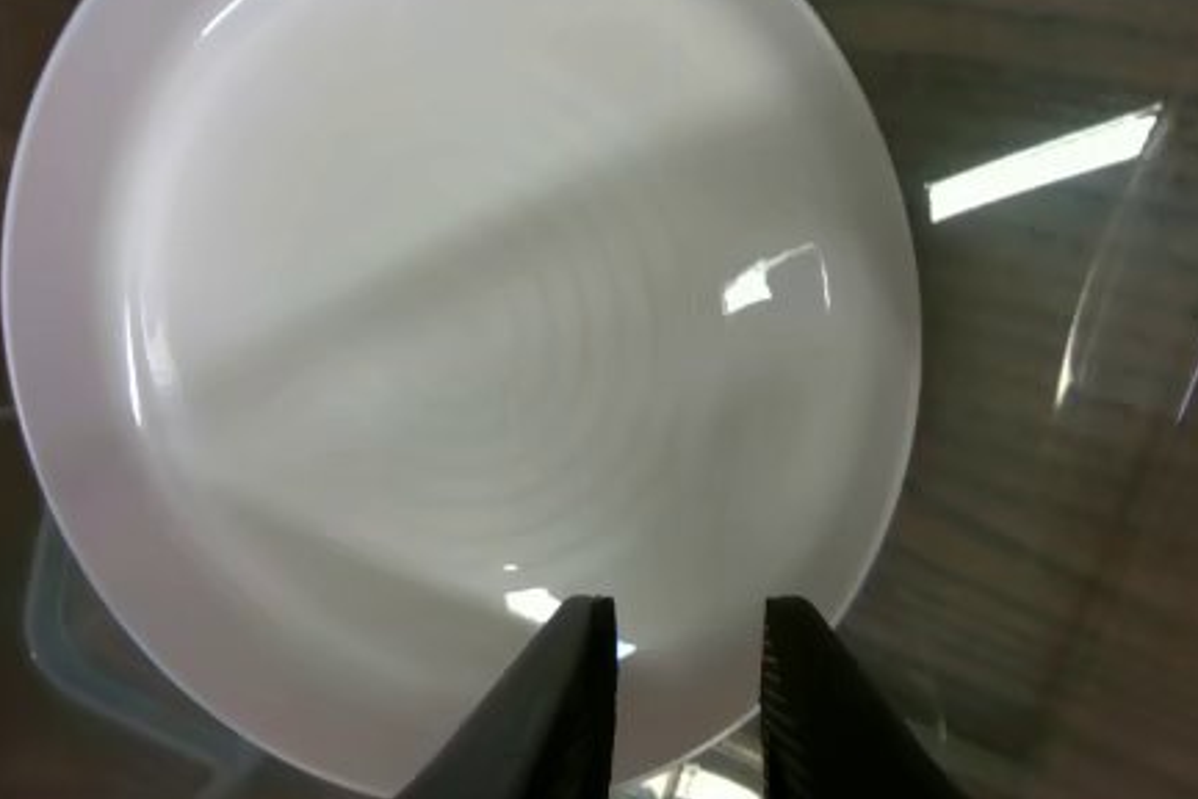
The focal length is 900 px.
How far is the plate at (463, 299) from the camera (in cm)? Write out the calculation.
Real size ≈ 19.1 cm
Edge pixels: (4, 312), (917, 312)
Apparent size = 917 - 4 = 913 px
Distance from the camera = focal length * real size / apparent size = 900 * 19.1 / 913 = 18.8 cm
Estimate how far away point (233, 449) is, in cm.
20.6
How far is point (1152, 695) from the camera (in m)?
0.179
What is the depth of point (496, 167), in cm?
18.4
